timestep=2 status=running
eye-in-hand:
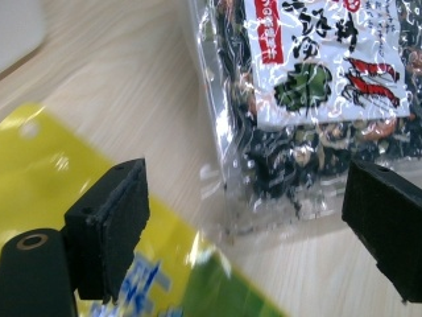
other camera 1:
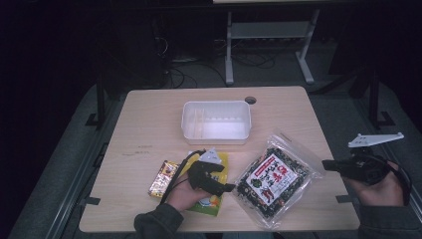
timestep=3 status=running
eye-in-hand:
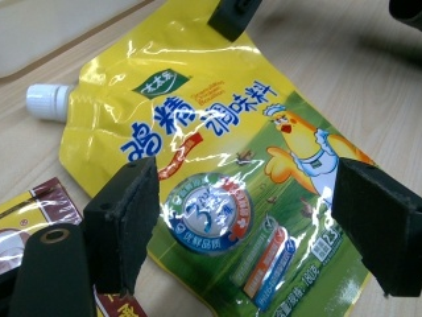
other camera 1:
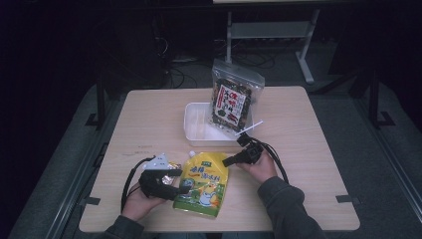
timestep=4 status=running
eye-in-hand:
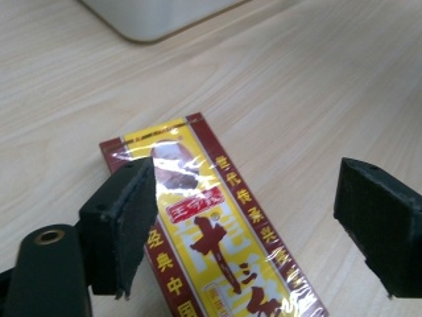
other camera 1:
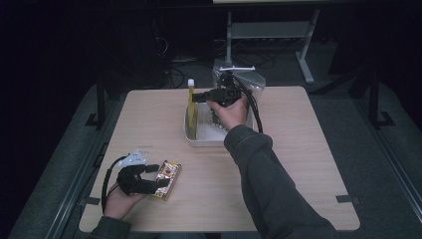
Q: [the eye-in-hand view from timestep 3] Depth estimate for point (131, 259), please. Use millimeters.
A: 73 millimeters.
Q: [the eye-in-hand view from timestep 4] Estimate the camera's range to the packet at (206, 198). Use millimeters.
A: 140 millimeters.
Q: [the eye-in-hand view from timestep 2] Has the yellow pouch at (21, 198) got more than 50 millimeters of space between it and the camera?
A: Yes.
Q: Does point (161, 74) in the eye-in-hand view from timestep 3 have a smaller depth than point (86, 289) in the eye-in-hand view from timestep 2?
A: No.
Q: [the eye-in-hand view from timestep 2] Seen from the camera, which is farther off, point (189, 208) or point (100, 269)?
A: Point (189, 208).
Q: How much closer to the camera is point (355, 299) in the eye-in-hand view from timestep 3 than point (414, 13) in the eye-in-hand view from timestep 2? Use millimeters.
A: 39 millimeters.
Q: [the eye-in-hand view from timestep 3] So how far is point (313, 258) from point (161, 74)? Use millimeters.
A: 140 millimeters.
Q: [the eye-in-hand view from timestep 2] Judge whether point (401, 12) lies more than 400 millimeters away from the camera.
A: No.
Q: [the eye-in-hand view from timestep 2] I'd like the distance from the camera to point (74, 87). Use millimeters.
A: 183 millimeters.
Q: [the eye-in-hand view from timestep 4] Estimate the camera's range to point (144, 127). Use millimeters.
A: 186 millimeters.
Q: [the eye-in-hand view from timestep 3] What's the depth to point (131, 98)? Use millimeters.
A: 175 millimeters.
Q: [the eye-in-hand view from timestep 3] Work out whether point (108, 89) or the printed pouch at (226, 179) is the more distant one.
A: Point (108, 89).
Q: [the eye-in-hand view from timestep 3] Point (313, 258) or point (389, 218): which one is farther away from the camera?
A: Point (313, 258).
